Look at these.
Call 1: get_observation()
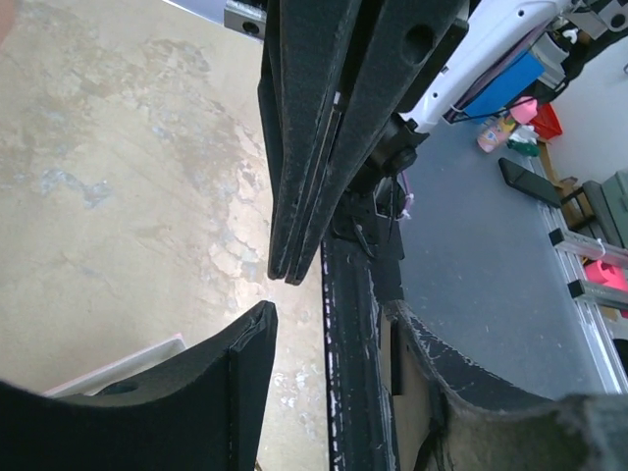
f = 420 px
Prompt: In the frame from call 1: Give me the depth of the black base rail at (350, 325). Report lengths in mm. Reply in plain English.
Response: Its depth is about 484 mm.

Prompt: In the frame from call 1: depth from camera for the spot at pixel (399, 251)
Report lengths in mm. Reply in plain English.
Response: The camera is 576 mm from the spot at pixel (399, 251).

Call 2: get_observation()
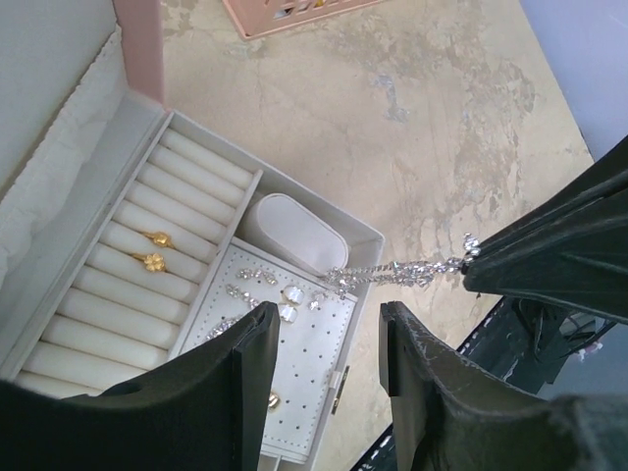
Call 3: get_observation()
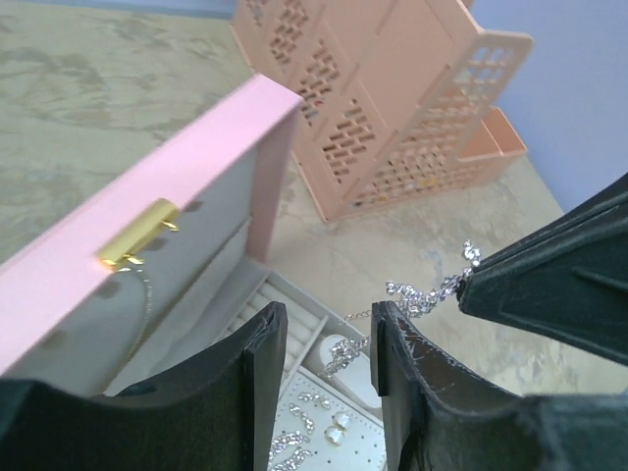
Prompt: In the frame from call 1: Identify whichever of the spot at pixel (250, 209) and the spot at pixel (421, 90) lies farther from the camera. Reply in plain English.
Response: It's the spot at pixel (250, 209).

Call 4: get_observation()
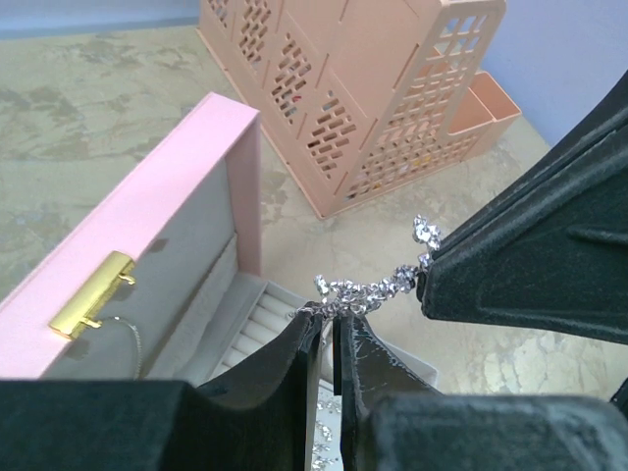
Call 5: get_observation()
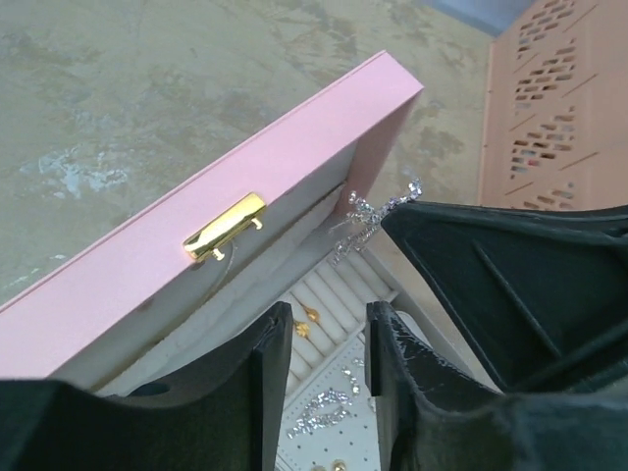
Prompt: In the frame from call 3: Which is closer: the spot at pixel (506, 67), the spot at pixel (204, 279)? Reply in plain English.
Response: The spot at pixel (204, 279) is nearer.

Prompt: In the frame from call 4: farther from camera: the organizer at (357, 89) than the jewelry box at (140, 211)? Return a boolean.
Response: True

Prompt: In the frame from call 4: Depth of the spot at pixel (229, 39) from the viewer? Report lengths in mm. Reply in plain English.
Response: I'd estimate 531 mm.

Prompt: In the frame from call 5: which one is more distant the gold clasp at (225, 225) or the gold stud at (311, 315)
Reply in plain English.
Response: It would be the gold stud.

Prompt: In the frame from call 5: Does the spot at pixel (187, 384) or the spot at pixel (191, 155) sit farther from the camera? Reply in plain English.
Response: The more distant is the spot at pixel (191, 155).

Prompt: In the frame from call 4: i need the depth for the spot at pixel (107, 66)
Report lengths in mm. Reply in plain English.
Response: Close to 520 mm.

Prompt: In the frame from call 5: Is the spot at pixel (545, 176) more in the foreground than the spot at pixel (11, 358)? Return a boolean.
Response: False

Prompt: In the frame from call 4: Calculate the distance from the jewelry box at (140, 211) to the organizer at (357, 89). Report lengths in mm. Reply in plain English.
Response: ~251 mm

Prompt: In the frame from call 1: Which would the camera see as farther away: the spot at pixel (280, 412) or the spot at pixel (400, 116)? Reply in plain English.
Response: The spot at pixel (400, 116) is deeper.

